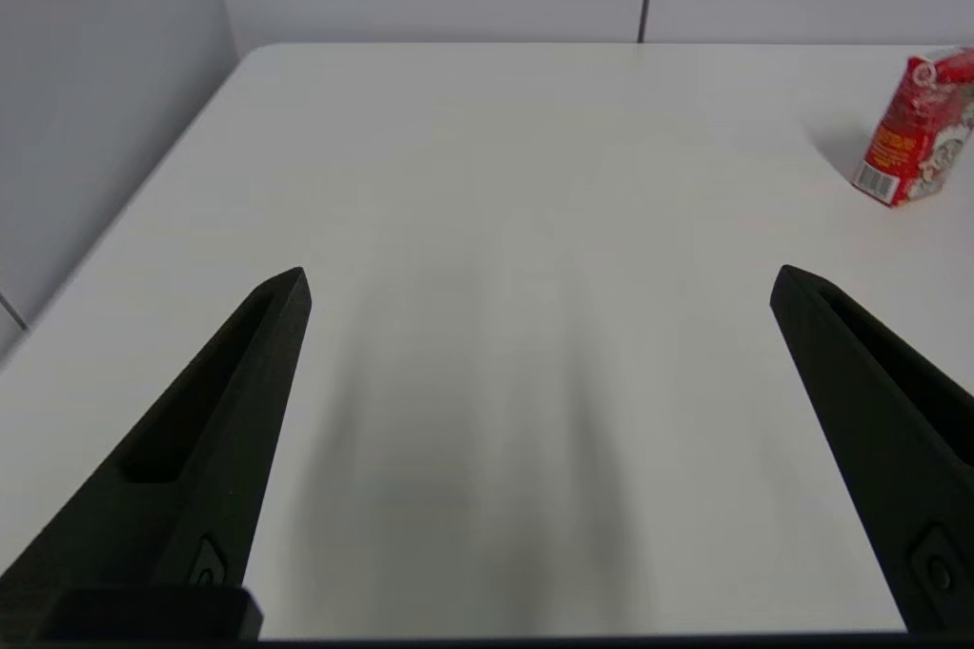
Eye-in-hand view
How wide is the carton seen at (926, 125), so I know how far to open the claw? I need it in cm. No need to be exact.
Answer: Best guess: 5 cm.
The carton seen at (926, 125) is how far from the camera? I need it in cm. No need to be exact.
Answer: About 36 cm.
